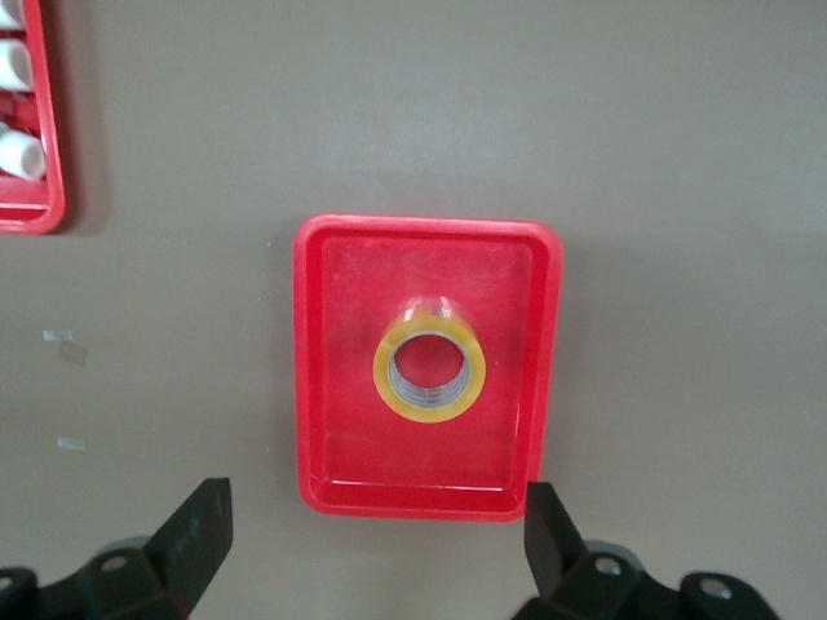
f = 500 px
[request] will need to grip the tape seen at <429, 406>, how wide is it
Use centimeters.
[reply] 11.3
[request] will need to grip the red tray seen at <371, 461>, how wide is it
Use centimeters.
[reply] 26.2
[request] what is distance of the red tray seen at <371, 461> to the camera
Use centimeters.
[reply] 57.4
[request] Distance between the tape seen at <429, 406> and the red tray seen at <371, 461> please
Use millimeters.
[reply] 120
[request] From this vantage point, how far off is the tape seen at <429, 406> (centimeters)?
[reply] 50.9
